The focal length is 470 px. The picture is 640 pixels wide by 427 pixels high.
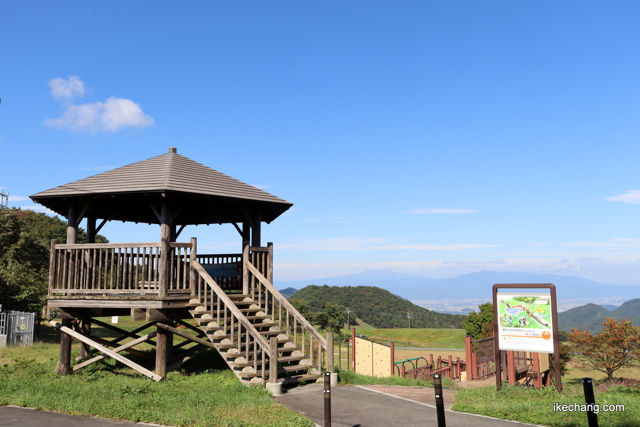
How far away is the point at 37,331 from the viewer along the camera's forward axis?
83.9ft

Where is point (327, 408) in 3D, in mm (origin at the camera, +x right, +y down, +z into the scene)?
(117, 2941, 7121)

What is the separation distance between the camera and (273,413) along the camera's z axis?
25.9 ft

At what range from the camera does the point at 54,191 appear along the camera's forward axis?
12328 mm

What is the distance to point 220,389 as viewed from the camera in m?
9.84

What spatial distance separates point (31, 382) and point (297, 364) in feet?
20.1

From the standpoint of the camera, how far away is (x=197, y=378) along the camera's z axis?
38.2ft

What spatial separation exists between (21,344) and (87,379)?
12618 mm

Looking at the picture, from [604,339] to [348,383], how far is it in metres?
23.1

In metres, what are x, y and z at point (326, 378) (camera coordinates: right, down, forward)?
(0.09, 2.48, 7.11)

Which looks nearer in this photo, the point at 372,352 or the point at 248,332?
the point at 248,332

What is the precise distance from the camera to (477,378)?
52.6 ft

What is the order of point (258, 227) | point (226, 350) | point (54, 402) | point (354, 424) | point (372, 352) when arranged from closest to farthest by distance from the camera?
point (354, 424) < point (54, 402) < point (226, 350) < point (258, 227) < point (372, 352)

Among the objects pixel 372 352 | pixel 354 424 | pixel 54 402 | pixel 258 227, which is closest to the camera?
pixel 354 424

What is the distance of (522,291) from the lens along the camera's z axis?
31.6ft

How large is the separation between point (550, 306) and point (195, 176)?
9184mm

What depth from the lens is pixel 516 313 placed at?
9.48m

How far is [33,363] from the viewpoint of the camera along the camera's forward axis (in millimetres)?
13359

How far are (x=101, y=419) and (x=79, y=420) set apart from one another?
1.18 feet

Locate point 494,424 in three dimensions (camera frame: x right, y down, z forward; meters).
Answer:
(2.71, 3.28, 7.32)

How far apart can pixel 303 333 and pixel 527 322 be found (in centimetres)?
517

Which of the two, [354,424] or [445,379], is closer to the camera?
[354,424]
